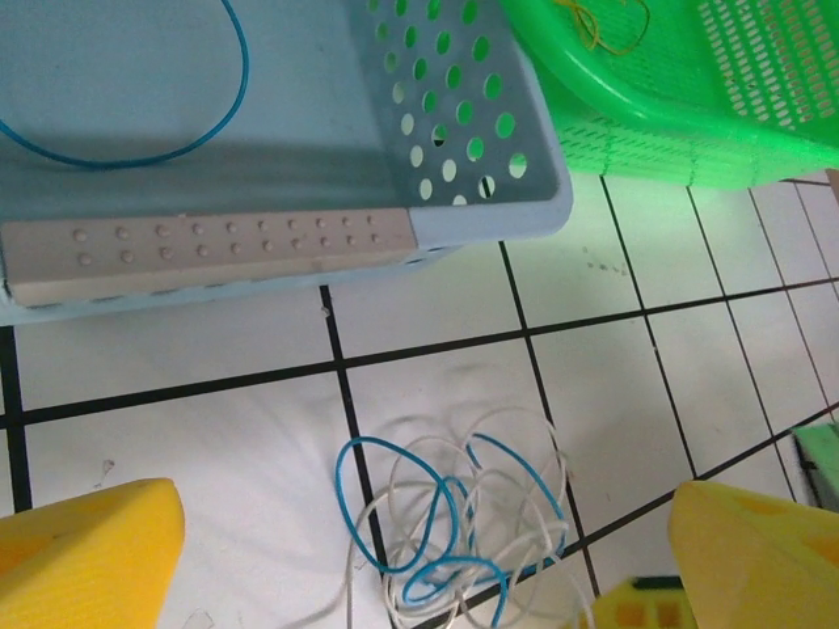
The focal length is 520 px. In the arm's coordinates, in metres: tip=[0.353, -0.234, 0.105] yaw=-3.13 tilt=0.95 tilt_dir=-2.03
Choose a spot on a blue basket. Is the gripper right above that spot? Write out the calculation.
Blue basket: pixel (485, 223)
Going straight down, the gripper lands at: (265, 505)
Offset right in the picture ≈ 0.026 m
Offset up in the picture ≈ 0.071 m
Picture right, in the arm's axes = (cos(yaw), sin(yaw)) = (cos(-3.13), sin(-3.13)) = (-1.000, -0.012)
Picture up, in the arm's axes = (-sin(yaw), cos(yaw)) = (0.012, -1.000)
Move = offset right × picture right + offset up × picture up = 0.026 × (-1.000, -0.012) + 0.071 × (0.012, -1.000) = (-0.025, -0.071) m
New position = tip + move = (0.353, -0.234) + (-0.025, -0.071) = (0.328, -0.305) m
Distance to move = √((-0.025)² + (-0.071)²) = 0.075 m
Lined up (within 0.02 m)? 0.075 ≥ 0.02, so no
